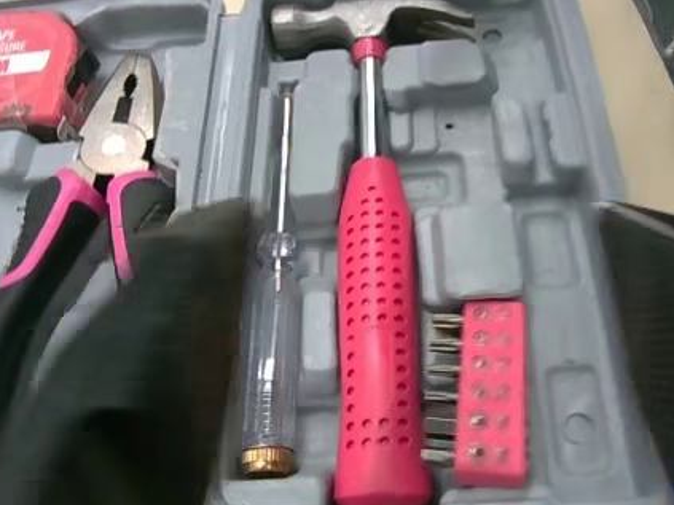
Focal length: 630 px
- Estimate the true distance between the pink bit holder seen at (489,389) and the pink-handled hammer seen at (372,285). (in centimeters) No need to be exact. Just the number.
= 4
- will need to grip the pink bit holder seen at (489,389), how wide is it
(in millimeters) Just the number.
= 17
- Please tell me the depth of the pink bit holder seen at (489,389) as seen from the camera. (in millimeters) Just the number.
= 152
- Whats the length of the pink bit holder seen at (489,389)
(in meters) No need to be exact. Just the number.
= 0.05
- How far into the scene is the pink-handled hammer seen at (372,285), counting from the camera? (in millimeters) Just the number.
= 166
